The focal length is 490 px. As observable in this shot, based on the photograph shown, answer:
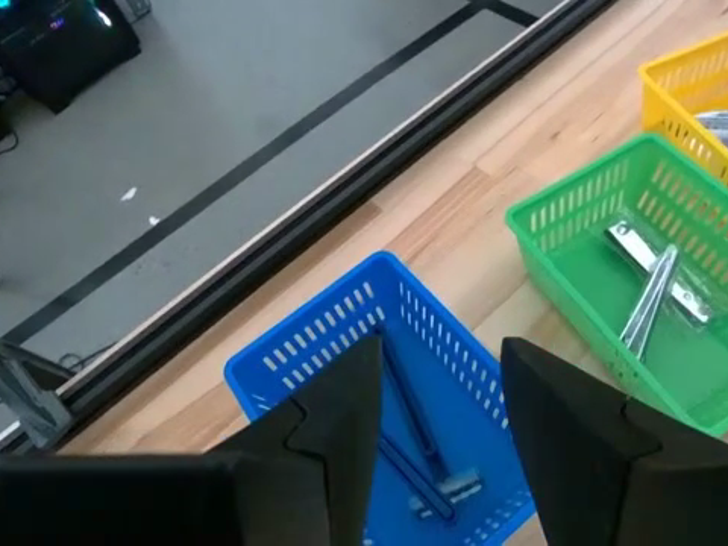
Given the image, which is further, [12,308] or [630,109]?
[12,308]

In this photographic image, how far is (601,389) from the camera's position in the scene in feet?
0.24

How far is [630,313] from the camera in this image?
0.890 feet

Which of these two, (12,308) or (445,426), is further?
(12,308)

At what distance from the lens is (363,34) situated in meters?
1.89

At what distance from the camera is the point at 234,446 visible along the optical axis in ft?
0.21

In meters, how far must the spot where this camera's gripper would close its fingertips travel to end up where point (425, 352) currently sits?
0.20

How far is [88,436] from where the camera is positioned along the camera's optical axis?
0.33 metres

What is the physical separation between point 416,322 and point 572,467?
0.733ft

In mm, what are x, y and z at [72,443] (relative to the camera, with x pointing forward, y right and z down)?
(325, -186, 109)

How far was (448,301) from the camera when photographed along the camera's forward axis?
32.2 centimetres

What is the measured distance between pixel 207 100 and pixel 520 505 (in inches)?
75.37

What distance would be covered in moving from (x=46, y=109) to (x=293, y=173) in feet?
3.80

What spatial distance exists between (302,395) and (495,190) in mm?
312

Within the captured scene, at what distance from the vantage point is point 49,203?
172.9 cm

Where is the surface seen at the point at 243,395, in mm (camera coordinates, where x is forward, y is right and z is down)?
(256, -61, 63)

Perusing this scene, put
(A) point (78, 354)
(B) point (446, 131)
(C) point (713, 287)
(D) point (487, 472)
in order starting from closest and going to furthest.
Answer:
(D) point (487, 472) → (C) point (713, 287) → (B) point (446, 131) → (A) point (78, 354)

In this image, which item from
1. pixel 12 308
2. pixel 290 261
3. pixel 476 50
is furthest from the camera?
pixel 476 50

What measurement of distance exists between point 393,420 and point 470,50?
1723 millimetres

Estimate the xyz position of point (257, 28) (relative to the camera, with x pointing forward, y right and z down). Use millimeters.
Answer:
(2044, -433, -1002)

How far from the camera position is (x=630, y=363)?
0.22 m

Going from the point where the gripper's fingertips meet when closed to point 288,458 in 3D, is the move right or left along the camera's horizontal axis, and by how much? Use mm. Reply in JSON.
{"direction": "left", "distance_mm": 27}

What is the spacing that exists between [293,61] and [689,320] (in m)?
1.87

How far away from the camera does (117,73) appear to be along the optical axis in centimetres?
204.9

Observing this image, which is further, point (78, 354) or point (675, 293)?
point (78, 354)

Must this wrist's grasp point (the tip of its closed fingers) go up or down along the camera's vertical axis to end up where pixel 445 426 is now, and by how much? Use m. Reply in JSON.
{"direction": "down", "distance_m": 0.068}

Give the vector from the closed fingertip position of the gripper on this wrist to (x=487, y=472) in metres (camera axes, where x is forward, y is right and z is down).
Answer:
(0.153, 0.049, 0.088)
